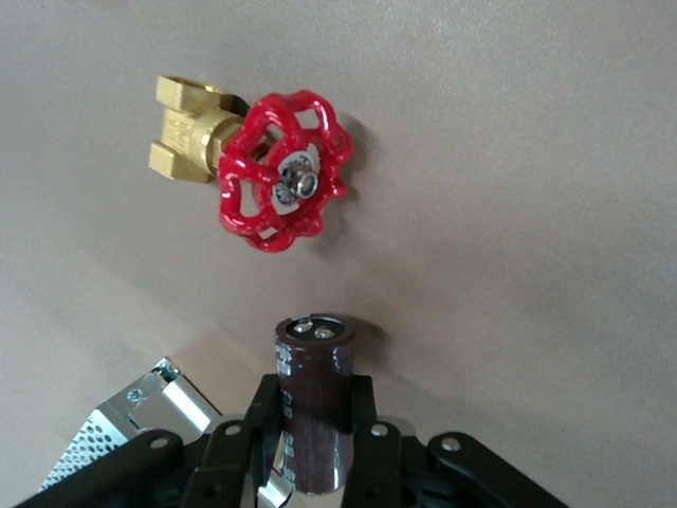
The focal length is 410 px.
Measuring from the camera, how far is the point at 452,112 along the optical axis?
0.133 m

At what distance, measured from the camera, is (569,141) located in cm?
12.4

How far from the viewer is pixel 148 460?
0.102 metres

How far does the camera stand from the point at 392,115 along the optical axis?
139 millimetres

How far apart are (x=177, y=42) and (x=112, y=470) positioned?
5.88 inches

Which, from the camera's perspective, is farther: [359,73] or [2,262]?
[2,262]

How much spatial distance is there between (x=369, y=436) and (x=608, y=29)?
0.132m

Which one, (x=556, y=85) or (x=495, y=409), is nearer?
(x=556, y=85)

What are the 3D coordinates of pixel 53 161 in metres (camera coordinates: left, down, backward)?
(0.142, -0.048, -0.200)

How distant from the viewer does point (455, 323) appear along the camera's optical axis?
6.03 inches

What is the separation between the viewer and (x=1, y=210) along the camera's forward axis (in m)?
0.224

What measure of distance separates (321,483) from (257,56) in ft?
0.523

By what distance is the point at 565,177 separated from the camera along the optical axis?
0.416 feet

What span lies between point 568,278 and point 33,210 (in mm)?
254

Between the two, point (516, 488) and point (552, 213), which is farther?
point (552, 213)

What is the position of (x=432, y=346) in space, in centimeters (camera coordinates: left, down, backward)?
(-3.5, 3.4, -15.9)

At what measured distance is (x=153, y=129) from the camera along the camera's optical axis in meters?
0.175
